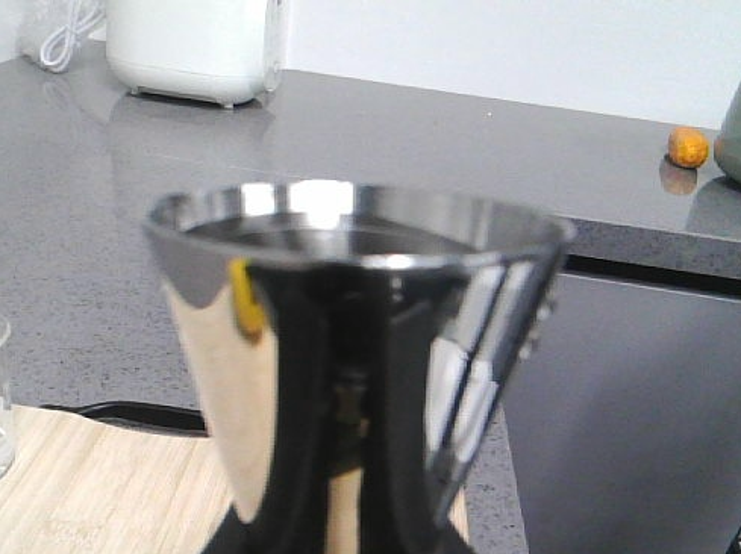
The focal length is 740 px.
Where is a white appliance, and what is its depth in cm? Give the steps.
Location: (212, 52)
Edges: (106, 53), (281, 53)
Size in pixels = 281 - 106 = 175 px
Actual size ~ 21.7 cm
Depth = focal length * actual size / size in pixels = 740 * 21.7 / 175 = 91.8 cm
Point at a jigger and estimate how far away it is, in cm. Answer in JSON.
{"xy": [355, 318], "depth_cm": 6.3}
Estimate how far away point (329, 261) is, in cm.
6.1
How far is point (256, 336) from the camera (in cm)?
6.6
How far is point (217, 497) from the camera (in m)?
0.302
